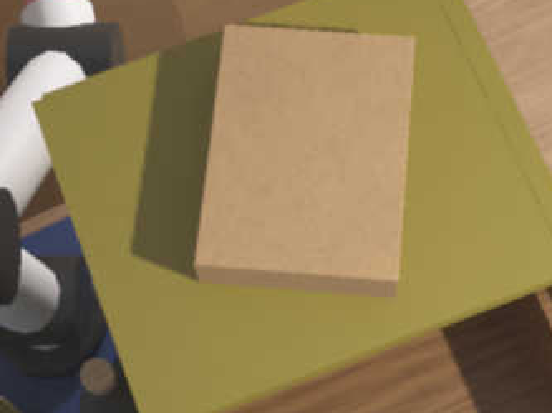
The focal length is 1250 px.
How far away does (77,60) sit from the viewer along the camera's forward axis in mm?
1257

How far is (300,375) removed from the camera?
0.844 metres

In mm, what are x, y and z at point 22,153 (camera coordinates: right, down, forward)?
(-227, -47, 1122)

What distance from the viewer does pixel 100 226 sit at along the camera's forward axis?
2.914ft

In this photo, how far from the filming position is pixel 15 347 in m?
1.412

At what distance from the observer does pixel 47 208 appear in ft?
7.609

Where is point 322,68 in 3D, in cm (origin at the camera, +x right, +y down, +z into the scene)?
(3.3, -9.6, 87.9)

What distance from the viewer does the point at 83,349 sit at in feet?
4.620

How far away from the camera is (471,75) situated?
36.14 inches

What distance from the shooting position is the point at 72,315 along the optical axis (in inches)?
51.77

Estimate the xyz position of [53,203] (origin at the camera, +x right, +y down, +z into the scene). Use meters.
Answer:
(-0.409, -0.006, 2.313)

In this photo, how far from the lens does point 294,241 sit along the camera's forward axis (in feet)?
2.740
